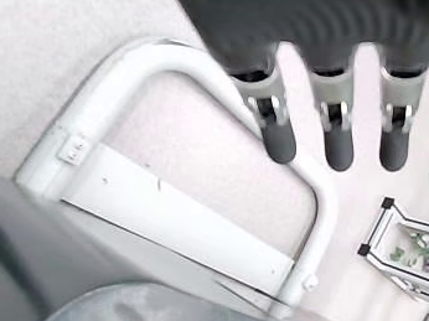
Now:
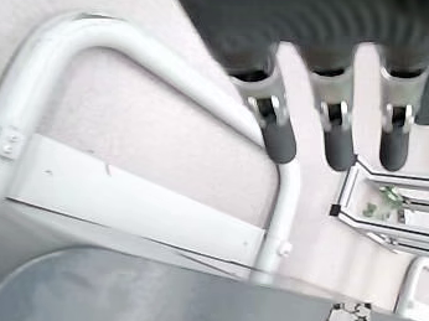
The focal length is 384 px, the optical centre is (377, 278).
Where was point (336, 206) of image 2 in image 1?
[366, 246]
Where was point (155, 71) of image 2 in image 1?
[222, 100]
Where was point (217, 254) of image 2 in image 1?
[243, 278]
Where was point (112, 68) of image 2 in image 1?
[183, 93]
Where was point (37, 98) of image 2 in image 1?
[109, 111]
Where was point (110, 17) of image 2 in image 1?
[189, 46]
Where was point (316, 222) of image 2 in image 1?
[344, 259]
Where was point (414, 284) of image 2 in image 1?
out of view
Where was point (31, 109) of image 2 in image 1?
[101, 121]
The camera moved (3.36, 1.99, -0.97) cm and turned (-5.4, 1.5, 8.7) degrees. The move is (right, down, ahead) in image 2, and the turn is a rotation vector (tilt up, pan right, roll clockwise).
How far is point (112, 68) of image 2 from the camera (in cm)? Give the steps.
Match in image 1: (183, 93)
Lens distortion: small
With the camera's turn undone = (183, 93) rotated by (5.4, -1.5, -8.7) degrees = (130, 78)
Parallax in x = 130 - 112 = 18 px
Pixels from centre = 130 - 377 = -247 px
Depth = (focal length · move right - pixels from centre · move ahead) / parallax = (384 · 3.36 - (-247) · (-0.97)) / 18 = (1290.24 - 239.59) / 18 = 1050.65 / 18 = 58.4 cm
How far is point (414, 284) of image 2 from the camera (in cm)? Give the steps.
Match in image 1: out of view, so can't triangulate
Estimated depth ≈ 156.9 cm
